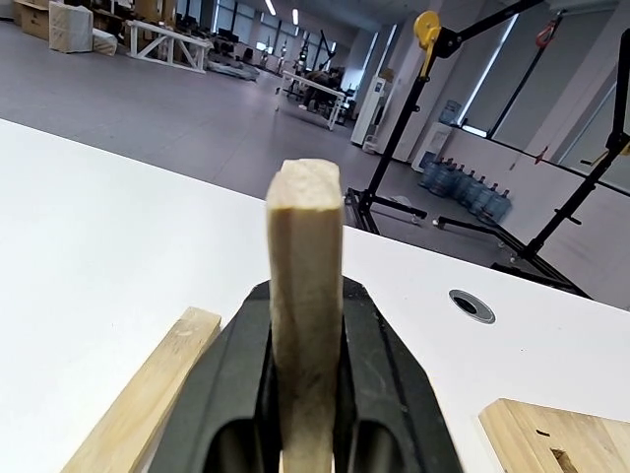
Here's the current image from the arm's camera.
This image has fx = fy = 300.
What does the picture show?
A dark gripper holds a piece of light wood above a white table with other wooden pieces, with a large indoor workspace behind it.
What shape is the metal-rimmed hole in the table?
Round
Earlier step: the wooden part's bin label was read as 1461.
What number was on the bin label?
1461
Find the distance between the point at (55,405) and the camera. No need to be exact.
148mm
Which of the point at (133,174) or the point at (498,407) is the shorter distance from the camera?
the point at (498,407)
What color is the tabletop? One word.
White
Is the separation between the crossbar located at (305,255) and the camera under 100mm? Reply YES or NO.
YES
How far is the point at (199,344) from where the picture was taken? No need to be exact.
189mm
